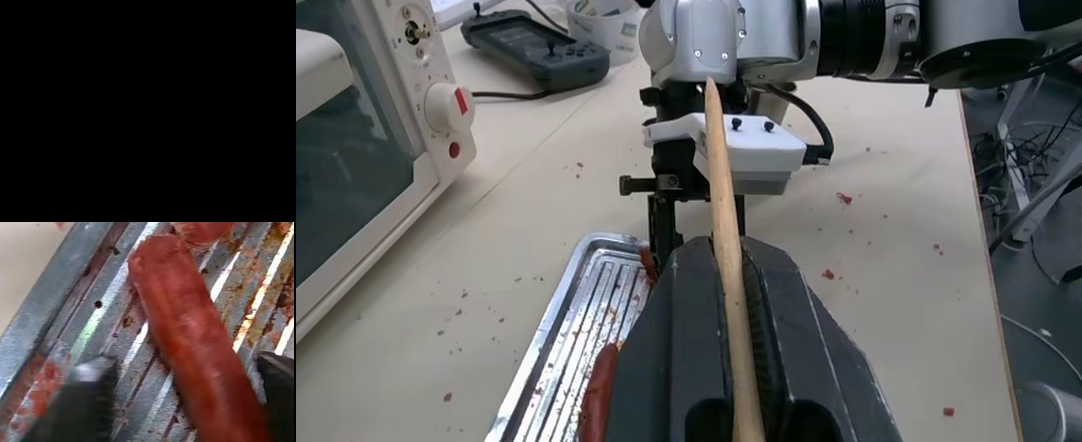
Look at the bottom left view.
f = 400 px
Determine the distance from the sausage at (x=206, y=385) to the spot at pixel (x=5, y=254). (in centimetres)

Taking depth into account, the sausage at (x=206, y=385) and the spot at pixel (x=5, y=254) are 6.7 cm apart.

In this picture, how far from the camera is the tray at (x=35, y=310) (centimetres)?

The estimated depth of the tray at (x=35, y=310) from the camera is 11.2 cm.

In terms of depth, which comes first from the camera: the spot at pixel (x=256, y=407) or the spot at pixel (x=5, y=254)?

In the comparison between the spot at pixel (x=256, y=407) and the spot at pixel (x=5, y=254), the closer to the camera is the spot at pixel (x=256, y=407).

